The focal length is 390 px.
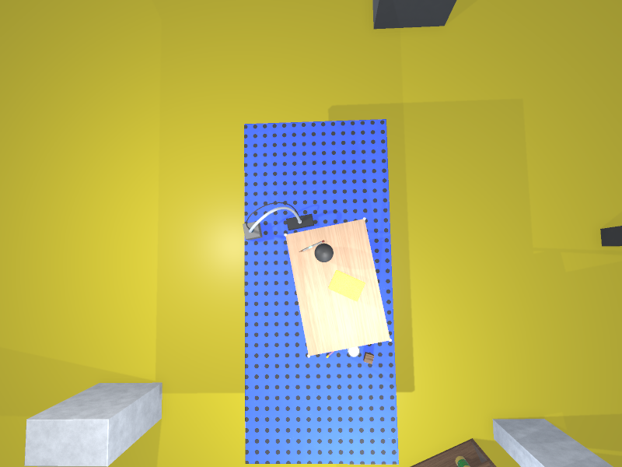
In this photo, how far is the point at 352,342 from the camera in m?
1.377

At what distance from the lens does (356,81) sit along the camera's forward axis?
8.675ft

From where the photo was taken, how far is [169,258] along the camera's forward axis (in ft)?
8.511

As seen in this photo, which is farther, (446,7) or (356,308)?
(446,7)

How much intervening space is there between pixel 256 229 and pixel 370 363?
0.798m

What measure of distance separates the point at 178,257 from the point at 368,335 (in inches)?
64.33

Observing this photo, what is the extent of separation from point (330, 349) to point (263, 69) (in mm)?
2038

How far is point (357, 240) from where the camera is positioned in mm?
1408

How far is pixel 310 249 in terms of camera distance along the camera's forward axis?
1.412m

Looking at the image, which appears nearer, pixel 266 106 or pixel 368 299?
pixel 368 299

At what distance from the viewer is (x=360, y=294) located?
1.356 m

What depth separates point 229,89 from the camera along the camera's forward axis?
2678 millimetres

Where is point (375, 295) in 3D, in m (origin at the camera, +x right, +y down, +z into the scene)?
(0.226, 0.218, 1.388)

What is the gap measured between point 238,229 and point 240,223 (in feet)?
0.128

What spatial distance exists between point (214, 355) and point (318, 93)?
1847 millimetres

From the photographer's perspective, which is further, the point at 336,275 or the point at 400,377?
the point at 400,377

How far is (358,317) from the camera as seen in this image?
4.541 ft

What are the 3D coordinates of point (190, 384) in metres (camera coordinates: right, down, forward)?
(-0.772, 0.960, 2.517)

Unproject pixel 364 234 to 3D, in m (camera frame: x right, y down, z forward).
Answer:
(0.190, 0.004, 1.408)

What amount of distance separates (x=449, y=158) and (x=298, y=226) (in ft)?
4.190

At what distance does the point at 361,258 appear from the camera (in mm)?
1402
